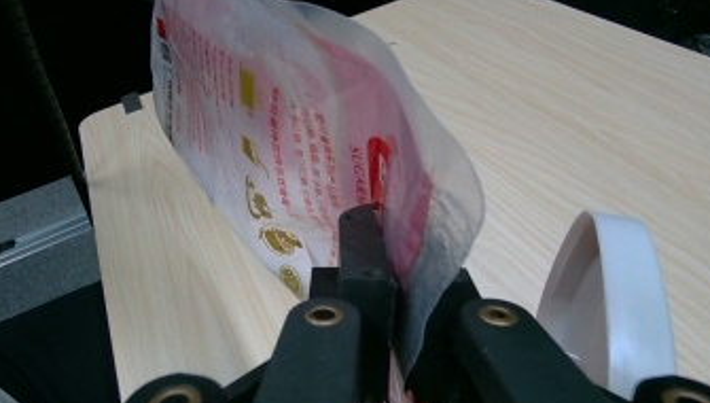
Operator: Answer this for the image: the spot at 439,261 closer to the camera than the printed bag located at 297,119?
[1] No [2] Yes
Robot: [2]
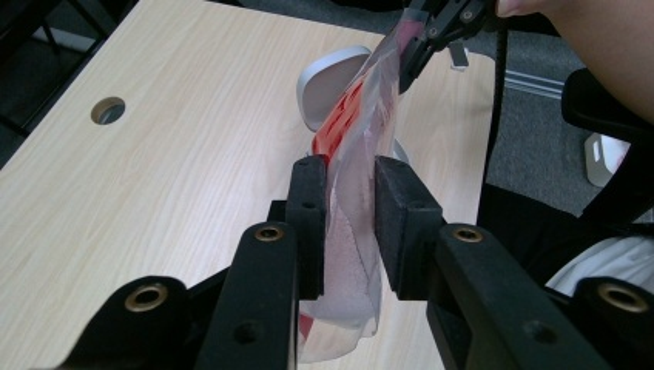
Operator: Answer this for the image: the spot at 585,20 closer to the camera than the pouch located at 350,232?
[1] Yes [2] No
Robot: [2]
